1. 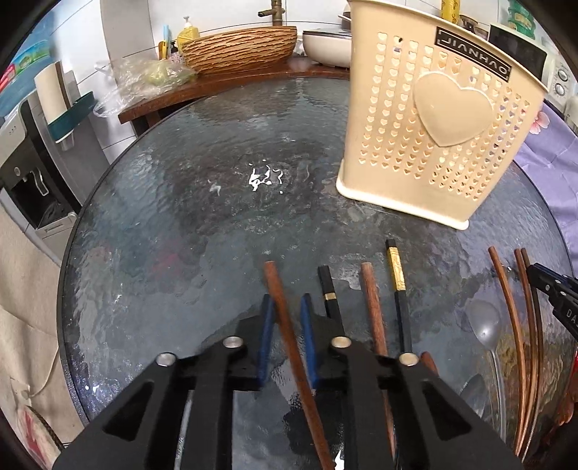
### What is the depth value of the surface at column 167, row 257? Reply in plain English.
6 in or so.

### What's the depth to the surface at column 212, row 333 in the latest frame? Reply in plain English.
About 5 in from the camera.

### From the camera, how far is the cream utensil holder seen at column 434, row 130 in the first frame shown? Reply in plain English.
Its depth is about 4 in.

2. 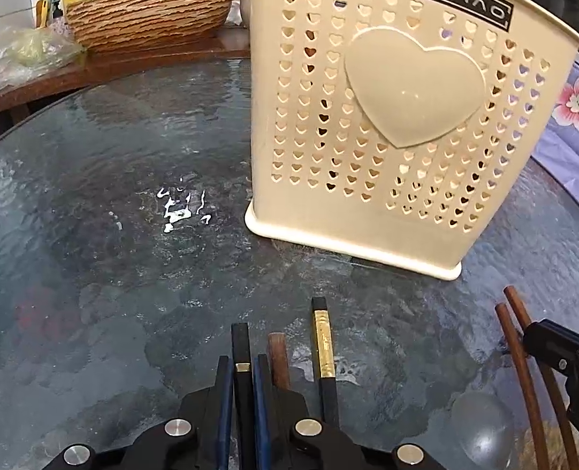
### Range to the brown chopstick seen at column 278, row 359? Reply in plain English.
Somewhere near 5 in.

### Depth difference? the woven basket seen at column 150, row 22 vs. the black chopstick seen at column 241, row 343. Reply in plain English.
About 14 in.

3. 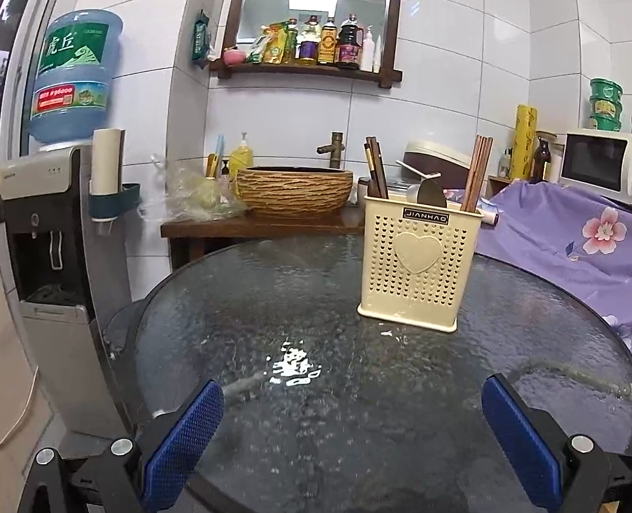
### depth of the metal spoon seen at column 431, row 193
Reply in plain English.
Somewhere near 15 in.

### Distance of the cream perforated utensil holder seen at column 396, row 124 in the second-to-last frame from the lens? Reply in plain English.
It's 5 in away.

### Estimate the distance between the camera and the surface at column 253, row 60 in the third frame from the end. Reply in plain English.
Approximately 18 in.

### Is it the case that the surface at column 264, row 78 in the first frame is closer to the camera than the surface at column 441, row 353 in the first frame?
no

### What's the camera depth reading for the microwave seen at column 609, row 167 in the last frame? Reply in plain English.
It's about 28 in away.

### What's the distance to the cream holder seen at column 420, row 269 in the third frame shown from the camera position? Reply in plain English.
About 15 in from the camera.

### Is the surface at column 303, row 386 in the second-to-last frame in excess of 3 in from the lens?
yes

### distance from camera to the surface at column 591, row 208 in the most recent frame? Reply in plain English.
I'd say 29 in.

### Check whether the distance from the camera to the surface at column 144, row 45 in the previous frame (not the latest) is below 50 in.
yes

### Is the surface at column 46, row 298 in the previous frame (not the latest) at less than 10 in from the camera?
yes

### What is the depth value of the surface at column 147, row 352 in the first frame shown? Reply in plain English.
That's 4 in.

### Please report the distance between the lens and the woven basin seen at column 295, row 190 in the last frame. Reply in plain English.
It's about 36 in away.

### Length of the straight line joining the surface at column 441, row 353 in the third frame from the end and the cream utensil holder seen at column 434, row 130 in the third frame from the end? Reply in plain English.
Estimated: 6 in.

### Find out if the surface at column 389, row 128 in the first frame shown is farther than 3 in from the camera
yes

